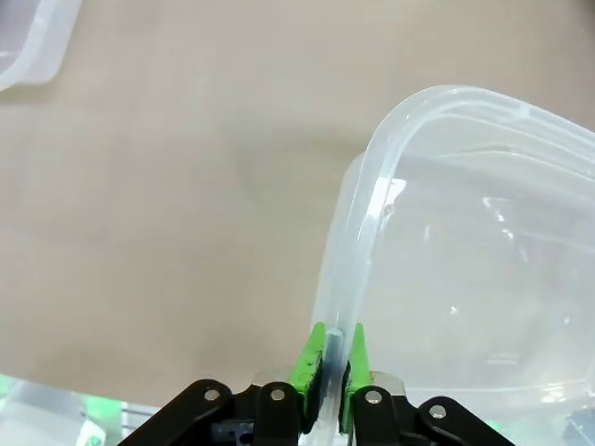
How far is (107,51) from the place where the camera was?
12.81 inches

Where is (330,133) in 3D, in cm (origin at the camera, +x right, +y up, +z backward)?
(2.9, 8.0, -36.7)

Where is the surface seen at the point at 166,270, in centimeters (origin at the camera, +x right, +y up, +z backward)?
(-11.8, -4.2, -36.2)

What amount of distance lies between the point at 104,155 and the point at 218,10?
16.3 cm

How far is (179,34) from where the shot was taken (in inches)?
13.15

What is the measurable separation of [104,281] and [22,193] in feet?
0.385

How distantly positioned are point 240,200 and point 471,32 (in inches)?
11.40

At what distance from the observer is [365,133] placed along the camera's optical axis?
37.1cm

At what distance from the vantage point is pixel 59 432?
0.428 m

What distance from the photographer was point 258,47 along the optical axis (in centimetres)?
34.6

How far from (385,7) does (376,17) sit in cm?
1.6

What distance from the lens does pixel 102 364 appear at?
1.194ft

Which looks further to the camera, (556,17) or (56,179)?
(556,17)

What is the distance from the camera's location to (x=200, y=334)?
0.375m

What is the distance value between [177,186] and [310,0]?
20.8cm

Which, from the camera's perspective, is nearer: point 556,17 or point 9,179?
point 9,179

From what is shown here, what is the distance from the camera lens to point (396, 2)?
0.358 m

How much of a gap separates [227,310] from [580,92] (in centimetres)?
47.2

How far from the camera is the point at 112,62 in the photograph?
1.076ft

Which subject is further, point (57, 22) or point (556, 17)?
point (556, 17)

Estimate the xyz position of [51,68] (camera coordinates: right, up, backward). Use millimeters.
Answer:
(-227, 145, -318)
